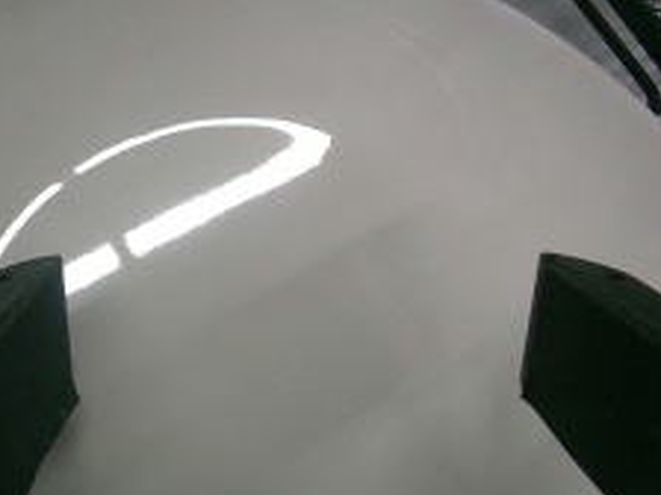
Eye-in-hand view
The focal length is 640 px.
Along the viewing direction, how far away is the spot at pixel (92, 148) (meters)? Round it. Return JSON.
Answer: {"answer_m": 0.12}
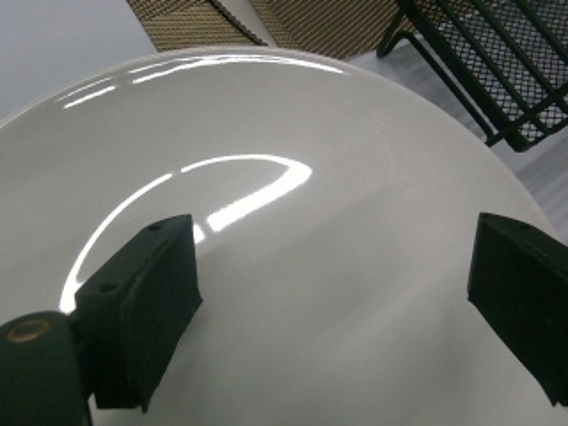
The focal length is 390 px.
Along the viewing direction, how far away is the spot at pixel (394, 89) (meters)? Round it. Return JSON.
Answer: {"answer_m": 0.14}
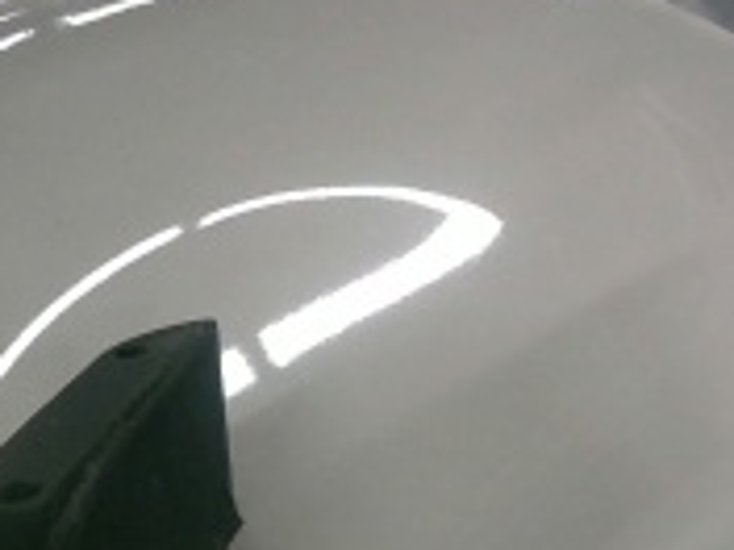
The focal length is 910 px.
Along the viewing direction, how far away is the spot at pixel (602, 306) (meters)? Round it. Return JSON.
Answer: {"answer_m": 0.14}
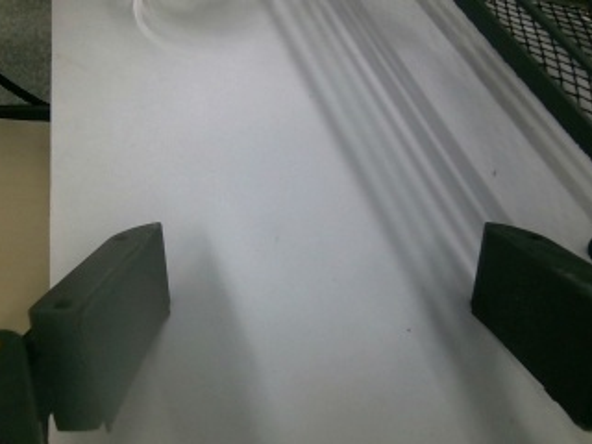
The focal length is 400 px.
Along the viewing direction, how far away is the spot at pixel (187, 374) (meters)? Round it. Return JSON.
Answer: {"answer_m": 0.09}
